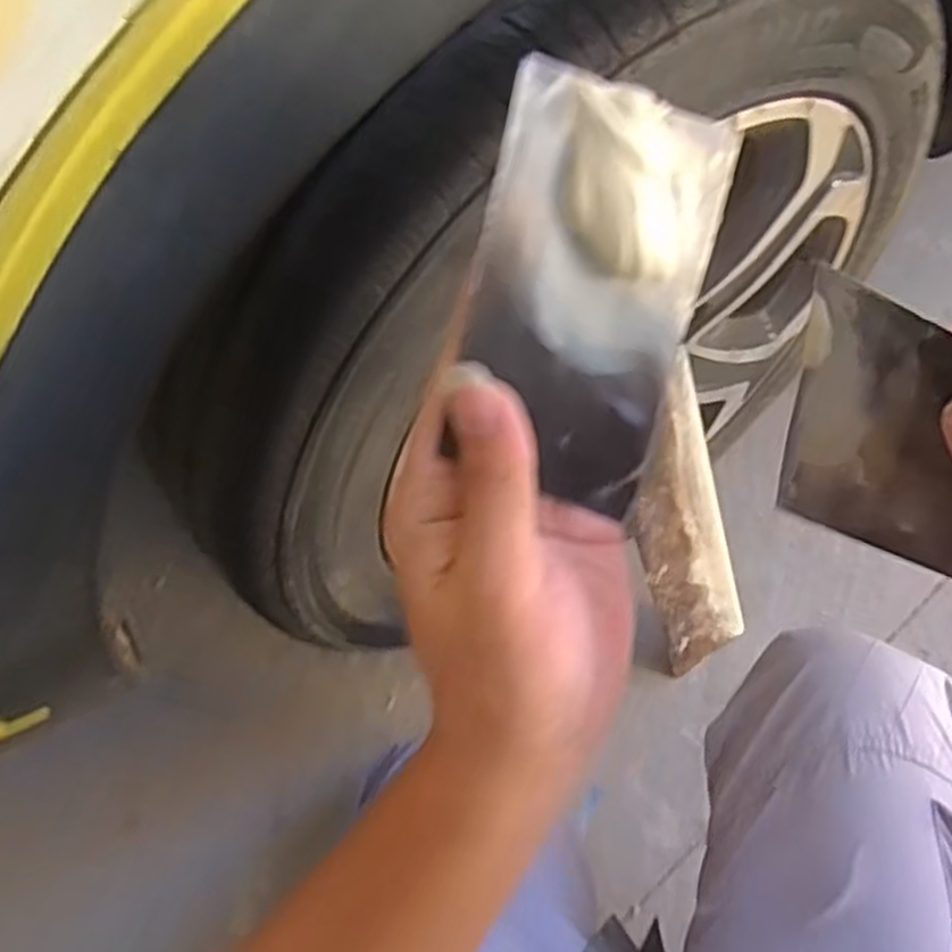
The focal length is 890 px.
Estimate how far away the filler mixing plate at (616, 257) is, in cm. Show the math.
Edges: (654, 93), (541, 492)
True size ≈ 12.1 cm
Size in pixels = √((654 − 541)² + (492 − 93)²) = 415 px
Depth = focal length × true size / size in pixels = 890 × 12.1 / 415 = 25.9 cm
